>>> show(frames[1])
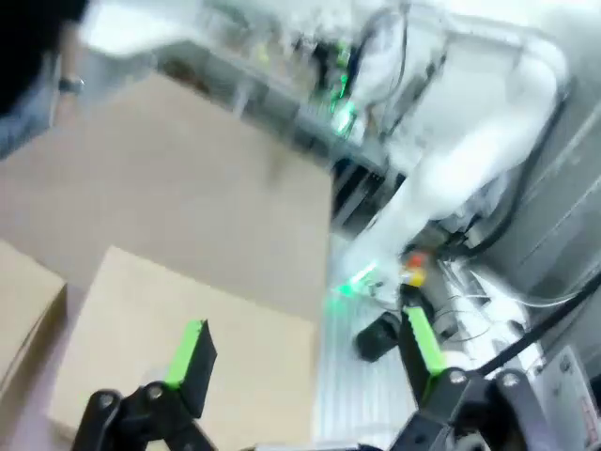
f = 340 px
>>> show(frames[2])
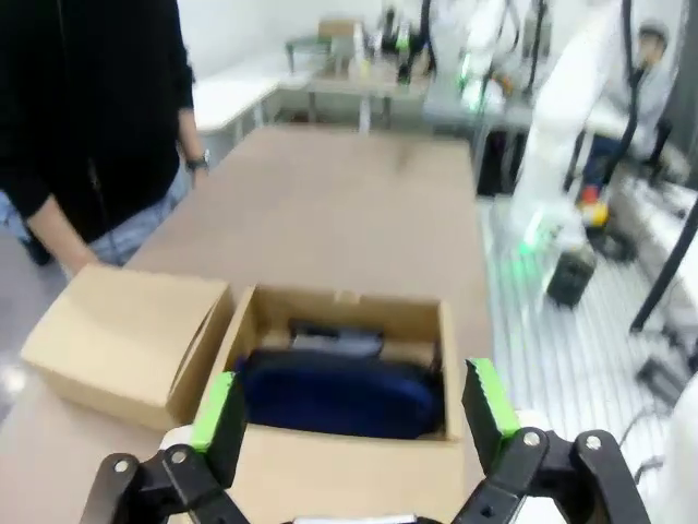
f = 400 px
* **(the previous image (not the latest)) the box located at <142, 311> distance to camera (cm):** 30.2
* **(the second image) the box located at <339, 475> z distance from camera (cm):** 30.1
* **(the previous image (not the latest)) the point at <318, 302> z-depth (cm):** 57.3
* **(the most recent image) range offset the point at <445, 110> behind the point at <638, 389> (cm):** 124.5
